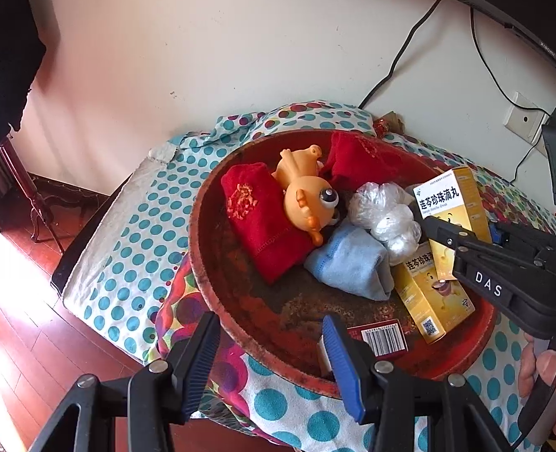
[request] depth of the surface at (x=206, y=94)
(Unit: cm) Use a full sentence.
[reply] In this image, the depth of the surface at (x=206, y=94) is roughly 52.6 centimetres.
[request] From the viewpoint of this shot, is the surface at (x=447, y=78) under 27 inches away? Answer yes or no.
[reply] yes
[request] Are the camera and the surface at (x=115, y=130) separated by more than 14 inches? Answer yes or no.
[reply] yes
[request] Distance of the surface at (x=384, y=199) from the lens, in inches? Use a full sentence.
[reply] The depth of the surface at (x=384, y=199) is 7.7 inches.
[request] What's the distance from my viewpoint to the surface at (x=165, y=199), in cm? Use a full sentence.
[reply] The surface at (x=165, y=199) sits 48.9 centimetres from the camera.
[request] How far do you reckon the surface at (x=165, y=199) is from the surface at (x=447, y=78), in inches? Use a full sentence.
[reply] The real-world distance between the surface at (x=165, y=199) and the surface at (x=447, y=78) is approximately 23.6 inches.
